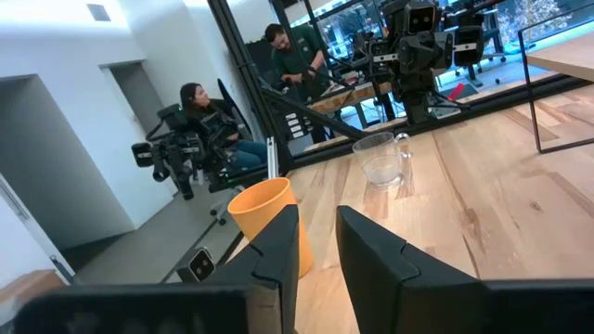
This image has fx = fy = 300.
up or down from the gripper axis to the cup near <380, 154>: down
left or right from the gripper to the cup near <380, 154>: right
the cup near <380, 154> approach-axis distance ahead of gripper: 0.41 m
